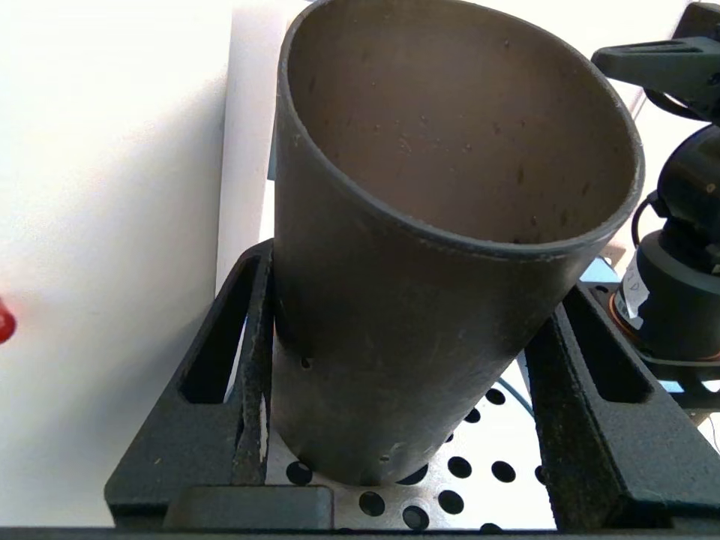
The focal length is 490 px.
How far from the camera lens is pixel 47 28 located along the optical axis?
0.218 feet

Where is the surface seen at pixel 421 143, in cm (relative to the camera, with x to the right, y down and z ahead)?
(2.0, -4.2, 16.2)

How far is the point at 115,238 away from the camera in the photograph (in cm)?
9.0

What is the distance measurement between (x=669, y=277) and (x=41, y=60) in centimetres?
38.4

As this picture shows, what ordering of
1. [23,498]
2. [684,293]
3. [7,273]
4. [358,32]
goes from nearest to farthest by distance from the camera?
[7,273], [23,498], [358,32], [684,293]

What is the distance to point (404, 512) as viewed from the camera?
0.513ft

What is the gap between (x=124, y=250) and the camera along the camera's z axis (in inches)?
3.66

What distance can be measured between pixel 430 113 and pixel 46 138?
0.11m

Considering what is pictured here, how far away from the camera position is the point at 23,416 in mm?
94

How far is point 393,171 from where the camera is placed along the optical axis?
167 mm

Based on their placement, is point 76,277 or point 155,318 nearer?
point 76,277

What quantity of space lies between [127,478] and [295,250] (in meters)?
0.05

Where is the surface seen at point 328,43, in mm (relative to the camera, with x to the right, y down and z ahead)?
(-9, -61, 131)

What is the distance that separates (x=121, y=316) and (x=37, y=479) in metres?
0.04

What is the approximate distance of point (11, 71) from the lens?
0.07m

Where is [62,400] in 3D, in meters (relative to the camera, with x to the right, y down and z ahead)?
(-0.061, 0.027, 0.098)

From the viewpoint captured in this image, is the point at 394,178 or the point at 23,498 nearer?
the point at 23,498

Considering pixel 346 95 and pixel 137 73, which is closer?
pixel 137 73

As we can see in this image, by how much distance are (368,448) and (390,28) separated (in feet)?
0.41

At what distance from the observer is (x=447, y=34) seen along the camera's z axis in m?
0.14

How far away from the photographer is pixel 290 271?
112mm

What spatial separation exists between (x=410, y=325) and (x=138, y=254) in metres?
0.06

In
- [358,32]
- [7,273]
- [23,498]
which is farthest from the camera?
[358,32]
